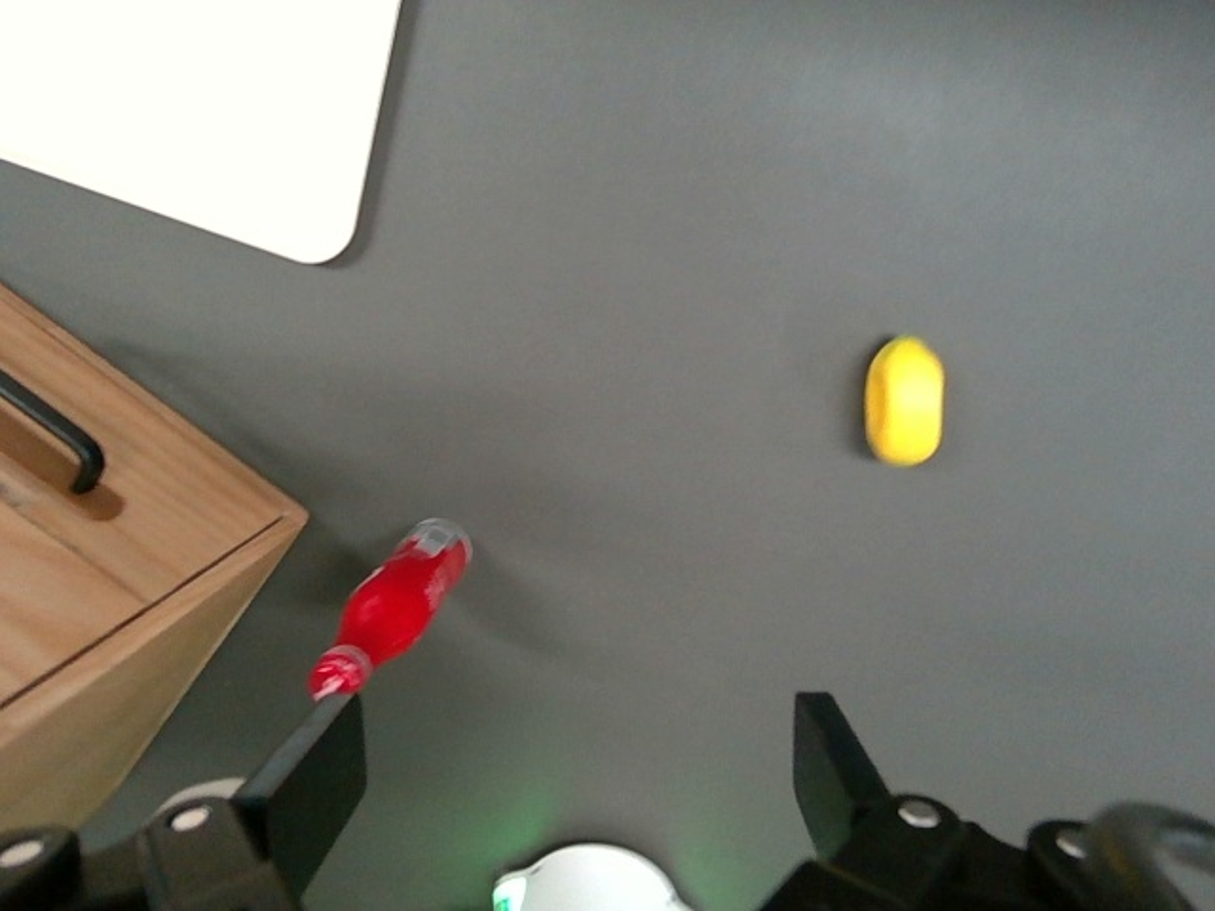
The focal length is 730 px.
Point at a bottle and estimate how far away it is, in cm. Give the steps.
Pixel: (390, 608)
Edges: (359, 585), (416, 641)
Apparent size = √((416 − 359)² + (641 − 585)²) = 80 px
Real size ≈ 5.1 cm
Depth = focal length × real size / apparent size = 730 × 5.1 / 80 = 46.5 cm
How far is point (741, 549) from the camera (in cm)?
55.8
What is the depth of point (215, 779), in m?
0.67
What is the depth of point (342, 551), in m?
0.59
